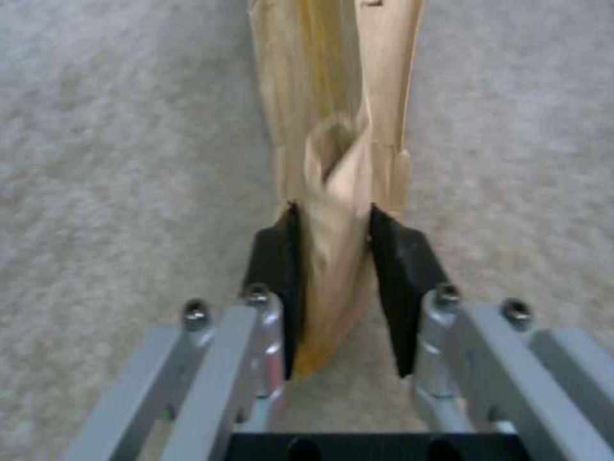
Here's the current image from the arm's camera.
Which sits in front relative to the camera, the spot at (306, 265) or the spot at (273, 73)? spot at (306, 265)
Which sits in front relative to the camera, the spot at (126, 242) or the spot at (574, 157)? spot at (126, 242)
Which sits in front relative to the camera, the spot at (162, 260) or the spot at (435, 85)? spot at (162, 260)
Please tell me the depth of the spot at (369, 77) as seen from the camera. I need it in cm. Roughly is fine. 14
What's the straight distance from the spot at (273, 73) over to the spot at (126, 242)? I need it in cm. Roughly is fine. 8
